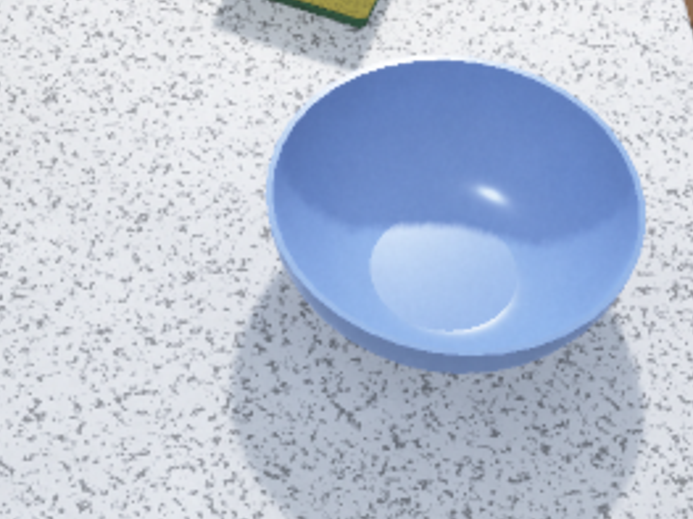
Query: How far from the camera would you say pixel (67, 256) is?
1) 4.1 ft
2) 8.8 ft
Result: 1
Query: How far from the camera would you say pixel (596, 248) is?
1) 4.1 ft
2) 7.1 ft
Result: 1
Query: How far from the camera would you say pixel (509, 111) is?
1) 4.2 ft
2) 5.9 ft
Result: 1
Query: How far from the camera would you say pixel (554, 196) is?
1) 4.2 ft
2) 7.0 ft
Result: 1
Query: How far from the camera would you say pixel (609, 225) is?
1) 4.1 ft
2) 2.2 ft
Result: 1
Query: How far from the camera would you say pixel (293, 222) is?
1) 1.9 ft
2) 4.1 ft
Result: 2
